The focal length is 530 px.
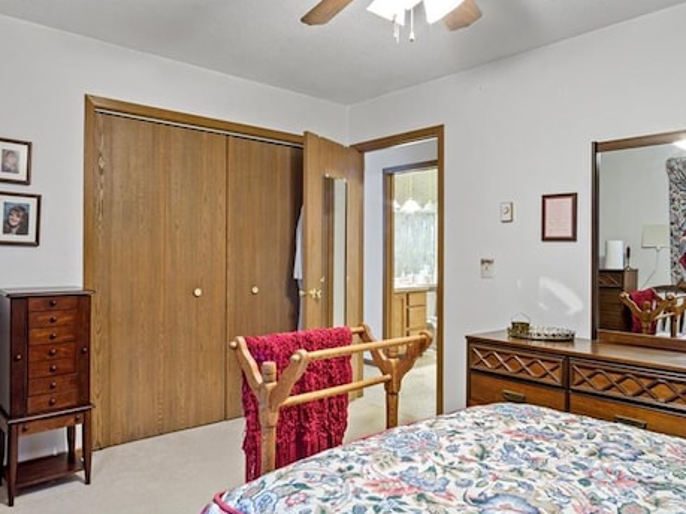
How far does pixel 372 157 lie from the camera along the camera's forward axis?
19.0 ft

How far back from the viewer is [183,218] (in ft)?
11.7

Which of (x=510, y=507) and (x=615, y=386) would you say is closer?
(x=510, y=507)

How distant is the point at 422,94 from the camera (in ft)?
13.1

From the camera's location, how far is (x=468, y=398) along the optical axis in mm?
3111

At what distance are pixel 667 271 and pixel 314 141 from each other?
2.39m

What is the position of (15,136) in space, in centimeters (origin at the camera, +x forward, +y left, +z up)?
(281, 180, 66)

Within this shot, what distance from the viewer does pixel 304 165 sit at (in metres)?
3.94

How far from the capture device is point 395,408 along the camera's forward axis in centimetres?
217

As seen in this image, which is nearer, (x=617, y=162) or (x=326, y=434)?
(x=326, y=434)

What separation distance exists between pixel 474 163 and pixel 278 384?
2474 millimetres

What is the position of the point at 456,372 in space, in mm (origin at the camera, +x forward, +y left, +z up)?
(3695, -776, -802)

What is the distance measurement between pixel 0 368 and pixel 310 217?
2.16 m

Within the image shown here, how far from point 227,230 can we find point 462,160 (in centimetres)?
173

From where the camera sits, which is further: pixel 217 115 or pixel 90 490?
pixel 217 115

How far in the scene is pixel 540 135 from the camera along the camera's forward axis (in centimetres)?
333

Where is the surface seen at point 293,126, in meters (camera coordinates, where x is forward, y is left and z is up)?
(4.19, 0.40, 1.03)

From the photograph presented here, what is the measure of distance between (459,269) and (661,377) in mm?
1524

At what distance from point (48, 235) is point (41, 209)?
148mm

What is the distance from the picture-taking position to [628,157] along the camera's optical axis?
2.96 meters

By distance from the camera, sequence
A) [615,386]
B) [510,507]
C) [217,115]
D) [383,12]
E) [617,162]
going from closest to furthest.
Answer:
[510,507] < [383,12] < [615,386] < [617,162] < [217,115]

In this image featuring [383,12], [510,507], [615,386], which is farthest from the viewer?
[615,386]

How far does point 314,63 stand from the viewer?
11.6 feet
